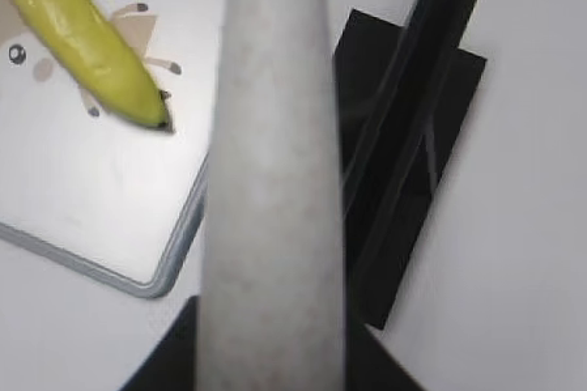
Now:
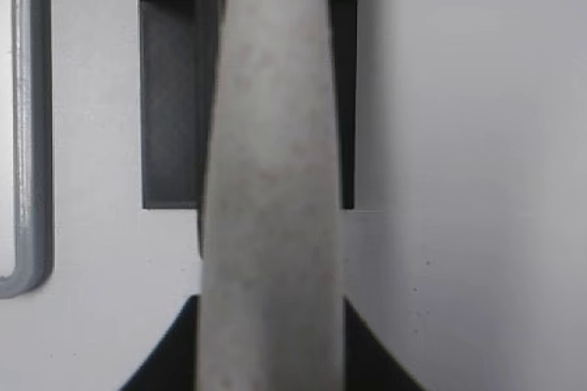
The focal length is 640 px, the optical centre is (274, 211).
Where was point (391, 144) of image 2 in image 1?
[425, 294]
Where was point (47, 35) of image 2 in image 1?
hidden
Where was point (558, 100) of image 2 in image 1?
[551, 309]
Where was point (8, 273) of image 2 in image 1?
[146, 281]
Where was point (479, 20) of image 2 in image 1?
[512, 236]
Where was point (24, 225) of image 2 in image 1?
[170, 253]
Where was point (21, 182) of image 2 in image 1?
[180, 226]
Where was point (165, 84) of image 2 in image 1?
hidden
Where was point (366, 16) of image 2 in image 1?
[438, 206]
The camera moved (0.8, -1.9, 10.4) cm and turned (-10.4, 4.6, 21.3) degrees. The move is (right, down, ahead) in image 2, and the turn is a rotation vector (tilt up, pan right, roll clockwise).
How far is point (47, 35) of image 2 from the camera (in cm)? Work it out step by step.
Same point in image 1: hidden, so can't triangulate
Depth ≈ 22.8 cm
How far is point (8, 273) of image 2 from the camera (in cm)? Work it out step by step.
Same point in image 1: (146, 281)
Lens distortion: small
Corrected for the turn = (146, 281) rotated by (10.4, -4.6, -21.3) degrees = (107, 219)
Disparity in x = 107 - 8 = 99 px
Pixels from centre = 107 - 274 = -167 px
Depth = (focal length · move right - pixels from centre · move ahead) / disparity = (640 · 0.8 - (-167) · 10.4) / 99 = (512 - (-1736.8)) / 99 = 2248.8 / 99 = 22.7 cm
